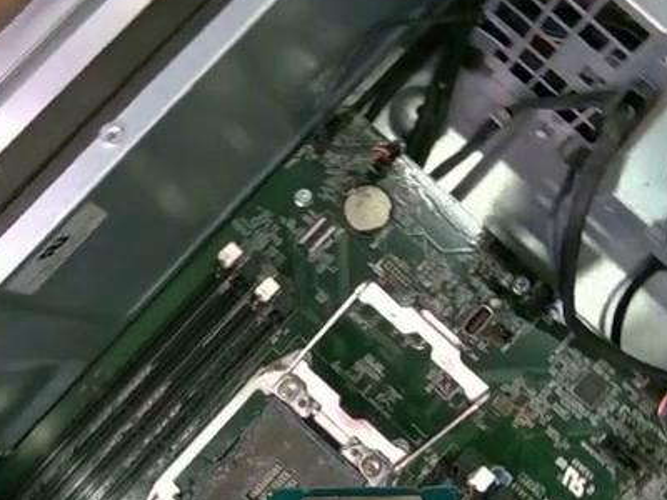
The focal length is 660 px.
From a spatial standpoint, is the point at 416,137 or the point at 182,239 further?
the point at 416,137

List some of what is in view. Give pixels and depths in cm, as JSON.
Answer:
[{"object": "cpu cover", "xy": [429, 339], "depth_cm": 28.0}]

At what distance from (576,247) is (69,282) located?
17.0 centimetres

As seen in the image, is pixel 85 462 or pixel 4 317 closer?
pixel 4 317

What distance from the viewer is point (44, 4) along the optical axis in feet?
1.049

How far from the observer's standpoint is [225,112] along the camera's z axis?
0.198m

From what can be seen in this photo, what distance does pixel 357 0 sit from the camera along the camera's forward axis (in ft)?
0.736

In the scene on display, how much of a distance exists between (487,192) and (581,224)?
0.263ft

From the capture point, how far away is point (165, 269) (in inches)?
10.61

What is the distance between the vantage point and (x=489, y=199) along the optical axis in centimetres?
30.6

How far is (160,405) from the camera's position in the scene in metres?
0.268

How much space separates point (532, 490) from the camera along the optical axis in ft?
0.896

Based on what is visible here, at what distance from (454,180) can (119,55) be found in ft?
0.649

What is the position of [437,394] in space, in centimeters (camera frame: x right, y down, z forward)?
(4.4, 6.1, 27.8)

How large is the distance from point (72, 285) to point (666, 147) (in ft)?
0.618

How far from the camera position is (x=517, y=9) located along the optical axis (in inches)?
10.59

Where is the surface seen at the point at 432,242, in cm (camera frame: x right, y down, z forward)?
(4.3, -0.3, 28.7)

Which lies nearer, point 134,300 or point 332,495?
point 332,495
